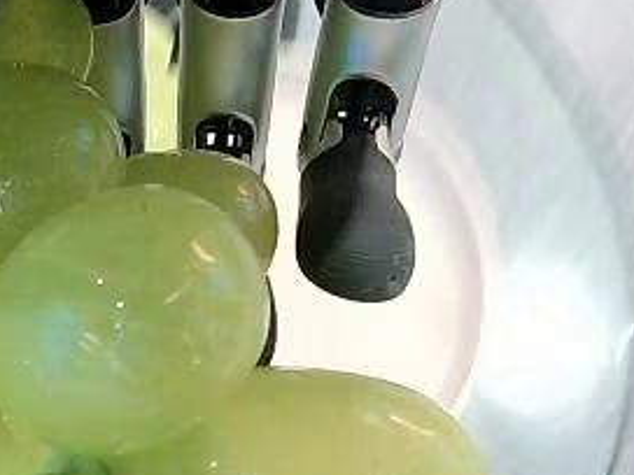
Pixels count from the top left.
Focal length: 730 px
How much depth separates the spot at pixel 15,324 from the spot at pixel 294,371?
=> 2.0 centimetres
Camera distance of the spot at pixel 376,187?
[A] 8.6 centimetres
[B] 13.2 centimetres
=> [B]
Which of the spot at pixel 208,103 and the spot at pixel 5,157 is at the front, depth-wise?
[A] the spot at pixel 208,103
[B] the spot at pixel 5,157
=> [B]
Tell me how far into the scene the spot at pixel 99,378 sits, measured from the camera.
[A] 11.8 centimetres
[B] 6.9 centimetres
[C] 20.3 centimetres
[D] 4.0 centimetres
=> [B]
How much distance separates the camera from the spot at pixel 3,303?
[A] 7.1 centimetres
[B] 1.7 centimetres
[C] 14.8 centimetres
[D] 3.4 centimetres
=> [A]
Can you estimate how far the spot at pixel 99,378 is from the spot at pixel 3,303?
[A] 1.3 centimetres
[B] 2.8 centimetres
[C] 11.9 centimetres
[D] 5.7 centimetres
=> [A]
